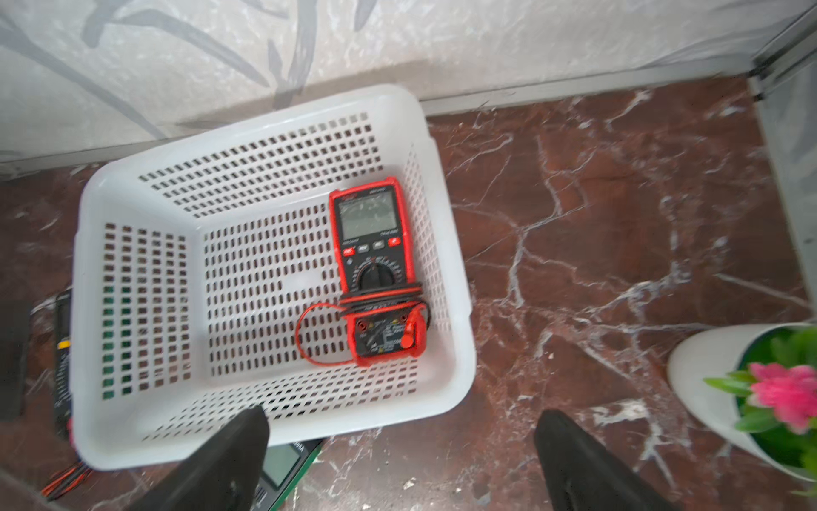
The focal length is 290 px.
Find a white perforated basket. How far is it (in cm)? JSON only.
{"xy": [205, 256], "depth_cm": 37.1}
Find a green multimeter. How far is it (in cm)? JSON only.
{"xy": [287, 460], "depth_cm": 29.6}
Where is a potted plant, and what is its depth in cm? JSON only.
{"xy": [736, 368], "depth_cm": 20.7}
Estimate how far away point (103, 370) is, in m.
0.268
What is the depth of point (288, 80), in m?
0.356
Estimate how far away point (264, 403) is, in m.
0.268
